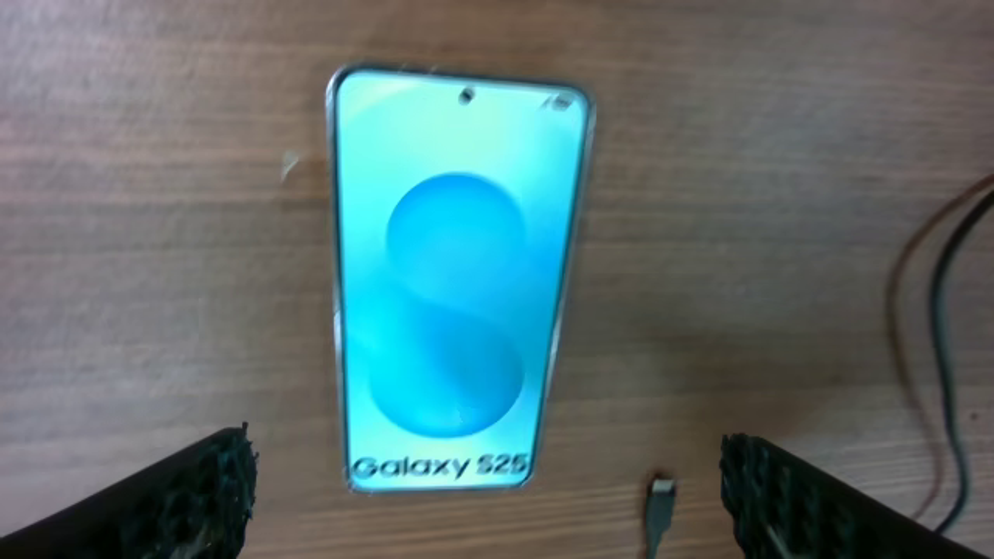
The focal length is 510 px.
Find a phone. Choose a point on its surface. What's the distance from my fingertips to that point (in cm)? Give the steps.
Where the fingertips would meet: at (493, 458), depth ≈ 9.5 cm
Phone: at (460, 149), depth ≈ 14.2 cm
Ahead = object depth - fingertip depth = 14.2 - 9.5 = 4.7 cm
Right of the fingertips ≈ -1.0 cm
Down from the fingertips ≈ -7.1 cm
Distance = √(ahead² + right² + down²) = √(4.7² + (-1.0)² + (-7.1)²) = 8.6 cm
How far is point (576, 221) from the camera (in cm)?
16.6
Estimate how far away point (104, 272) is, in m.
0.147
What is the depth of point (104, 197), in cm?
13.9
